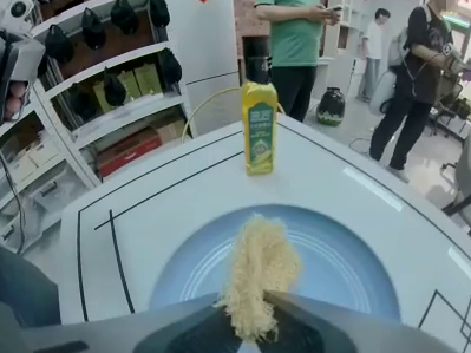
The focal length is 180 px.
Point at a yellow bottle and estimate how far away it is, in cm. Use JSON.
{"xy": [259, 100], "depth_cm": 21.4}
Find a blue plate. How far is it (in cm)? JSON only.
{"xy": [342, 273], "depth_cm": 18.4}
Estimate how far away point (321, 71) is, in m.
2.078
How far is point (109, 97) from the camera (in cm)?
94.2
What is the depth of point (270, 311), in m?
0.087
